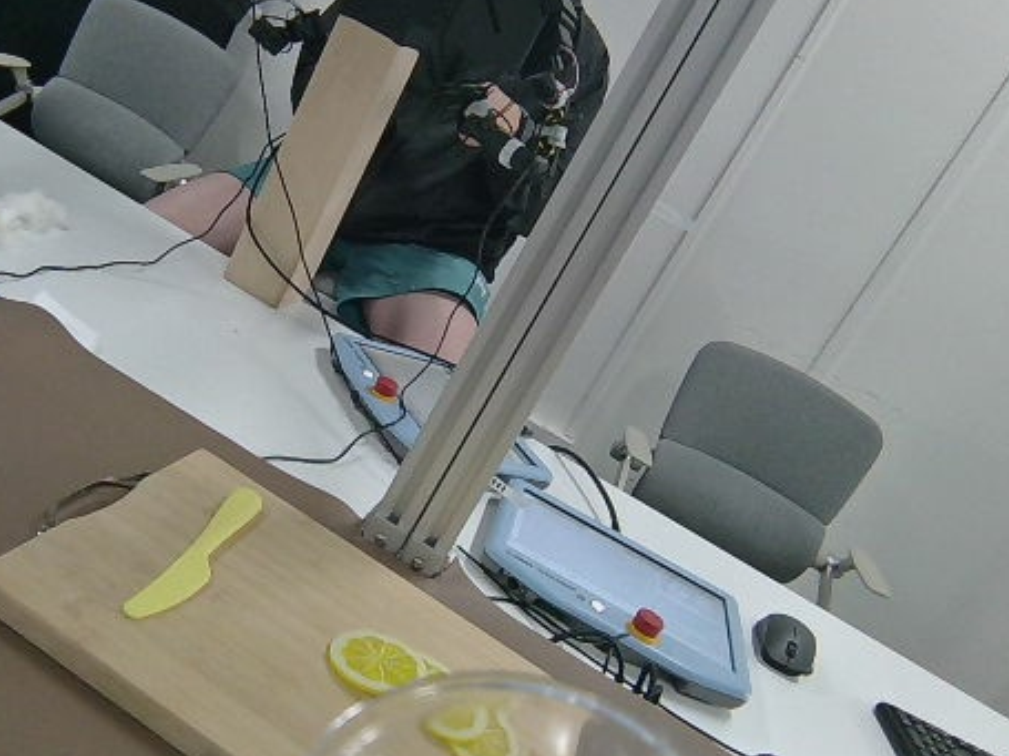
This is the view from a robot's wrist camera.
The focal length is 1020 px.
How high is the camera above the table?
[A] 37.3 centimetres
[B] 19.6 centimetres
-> A
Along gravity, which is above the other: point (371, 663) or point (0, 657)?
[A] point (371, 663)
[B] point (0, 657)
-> A
